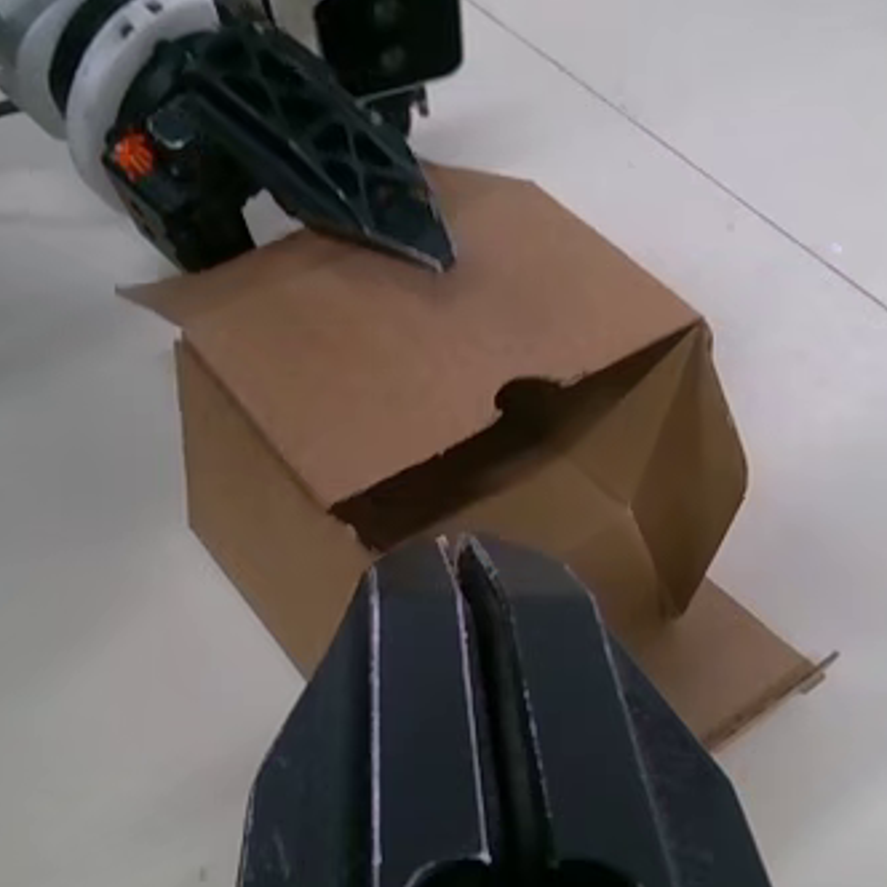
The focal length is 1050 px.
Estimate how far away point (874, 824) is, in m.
0.230
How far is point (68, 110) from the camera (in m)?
0.287
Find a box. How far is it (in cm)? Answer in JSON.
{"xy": [498, 404], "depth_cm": 22.7}
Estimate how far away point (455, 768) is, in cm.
6.3
